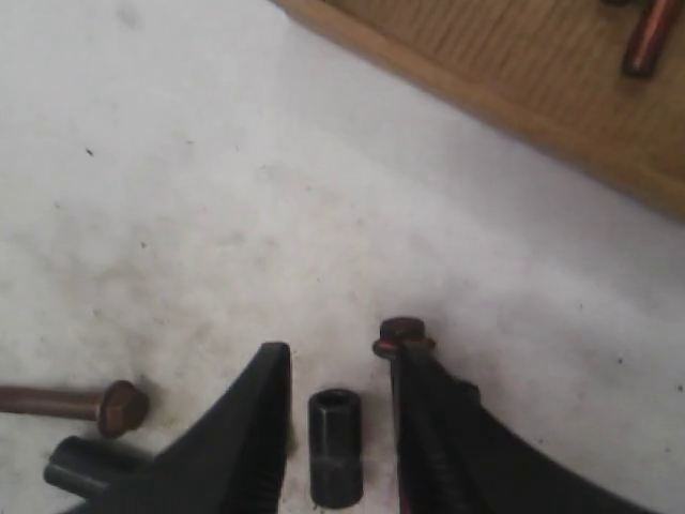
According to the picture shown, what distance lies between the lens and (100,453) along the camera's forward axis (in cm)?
19.3

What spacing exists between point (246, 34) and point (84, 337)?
0.422ft

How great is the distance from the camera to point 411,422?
0.100 metres

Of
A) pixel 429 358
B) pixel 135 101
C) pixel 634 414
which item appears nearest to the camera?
pixel 429 358

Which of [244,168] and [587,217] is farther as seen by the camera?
[244,168]

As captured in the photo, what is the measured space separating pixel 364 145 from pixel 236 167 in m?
0.047

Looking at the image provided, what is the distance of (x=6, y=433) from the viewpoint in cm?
21.1

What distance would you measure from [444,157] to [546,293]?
0.178ft

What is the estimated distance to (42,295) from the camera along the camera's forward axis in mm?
204

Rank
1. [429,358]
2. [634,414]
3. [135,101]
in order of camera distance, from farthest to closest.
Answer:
1. [135,101]
2. [634,414]
3. [429,358]

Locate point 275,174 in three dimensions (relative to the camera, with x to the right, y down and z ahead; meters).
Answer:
(-0.024, -0.021, 0.184)

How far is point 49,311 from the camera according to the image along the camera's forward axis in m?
0.204

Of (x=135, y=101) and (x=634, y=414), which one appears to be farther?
(x=135, y=101)

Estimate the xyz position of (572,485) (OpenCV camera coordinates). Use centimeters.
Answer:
(2.8, 3.1, 6.5)

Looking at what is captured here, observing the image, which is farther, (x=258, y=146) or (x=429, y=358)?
(x=258, y=146)

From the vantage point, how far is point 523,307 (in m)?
0.169

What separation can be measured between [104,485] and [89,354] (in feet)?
0.154

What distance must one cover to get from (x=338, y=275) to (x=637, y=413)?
0.103 meters

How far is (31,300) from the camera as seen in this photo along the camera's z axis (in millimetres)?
205

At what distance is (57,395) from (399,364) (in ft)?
0.495

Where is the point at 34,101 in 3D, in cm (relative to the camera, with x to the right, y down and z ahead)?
(-11.8, -5.1, 20.2)

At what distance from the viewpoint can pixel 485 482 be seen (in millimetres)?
66

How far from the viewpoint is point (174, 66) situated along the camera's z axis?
0.624 ft
